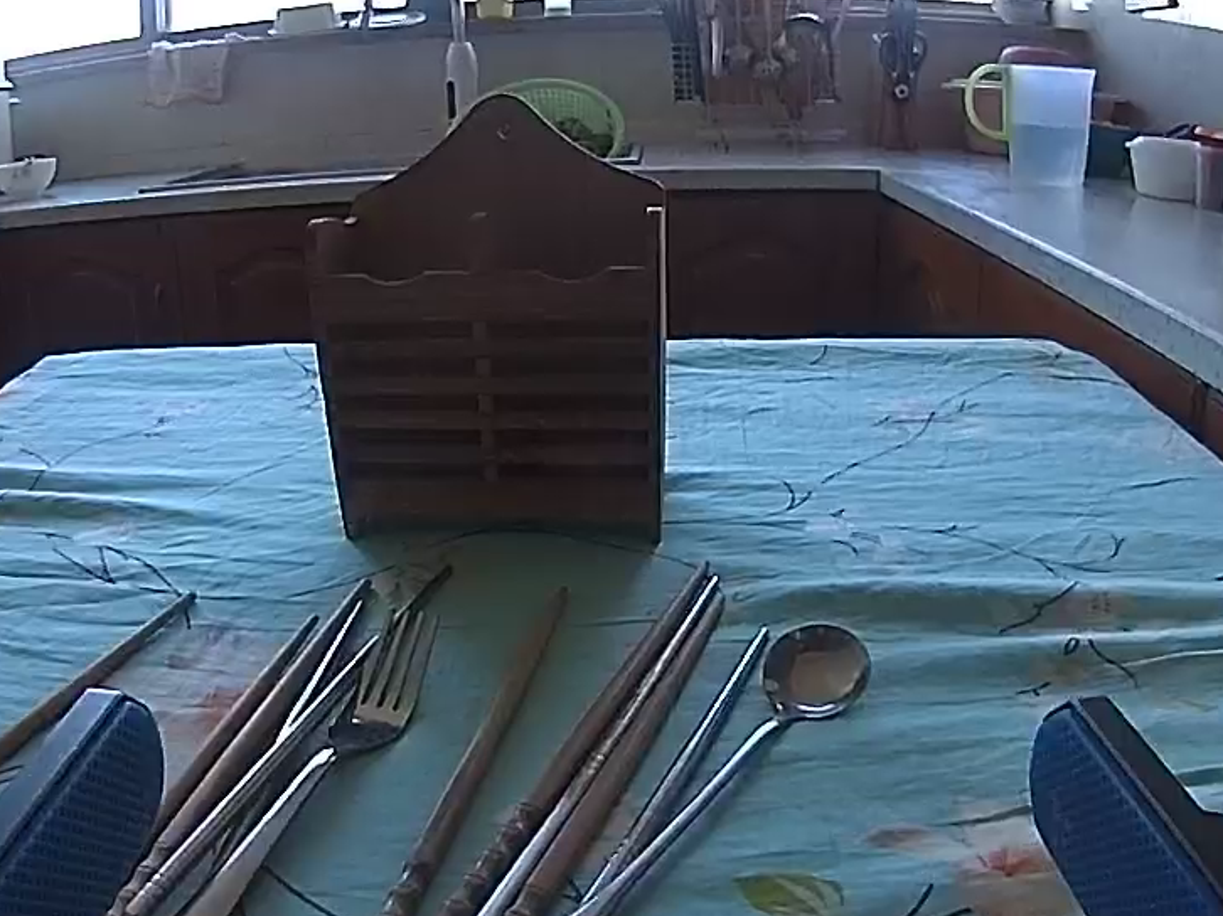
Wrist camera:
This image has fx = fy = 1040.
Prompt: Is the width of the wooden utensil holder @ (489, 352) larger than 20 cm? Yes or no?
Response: No.

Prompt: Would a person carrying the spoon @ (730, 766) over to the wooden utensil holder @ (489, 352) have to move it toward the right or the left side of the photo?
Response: left

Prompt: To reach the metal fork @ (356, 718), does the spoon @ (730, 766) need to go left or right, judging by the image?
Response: left

